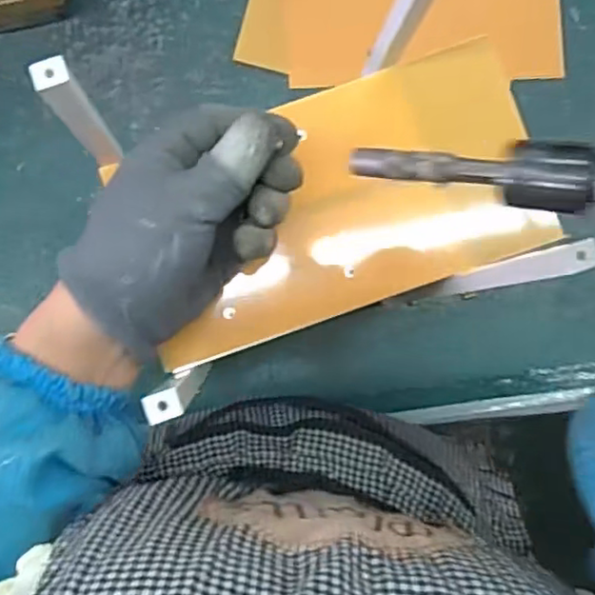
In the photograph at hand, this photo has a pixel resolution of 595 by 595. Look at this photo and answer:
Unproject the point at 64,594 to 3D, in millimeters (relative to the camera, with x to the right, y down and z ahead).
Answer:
(-79, 99, 209)

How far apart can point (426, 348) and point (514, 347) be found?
2.76 inches

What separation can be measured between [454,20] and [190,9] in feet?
0.708

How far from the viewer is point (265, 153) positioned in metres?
0.280

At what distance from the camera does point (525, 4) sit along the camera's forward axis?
54.5 centimetres

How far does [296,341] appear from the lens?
1.716ft

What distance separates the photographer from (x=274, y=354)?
0.521 meters

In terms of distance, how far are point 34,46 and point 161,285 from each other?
1.183 feet

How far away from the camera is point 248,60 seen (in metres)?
0.527

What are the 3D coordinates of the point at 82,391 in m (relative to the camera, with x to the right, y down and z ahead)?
(-0.097, 0.042, 0.278)

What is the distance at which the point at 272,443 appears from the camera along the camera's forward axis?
1.321 ft

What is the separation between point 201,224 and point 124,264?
0.038 m

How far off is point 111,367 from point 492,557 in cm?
17.7

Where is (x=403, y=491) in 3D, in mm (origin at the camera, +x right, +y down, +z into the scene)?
(60, 115, 395)

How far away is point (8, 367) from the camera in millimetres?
266

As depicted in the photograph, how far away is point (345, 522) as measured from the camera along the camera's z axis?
0.924 feet

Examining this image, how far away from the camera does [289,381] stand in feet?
1.716

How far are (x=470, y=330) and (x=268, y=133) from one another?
31.7 cm
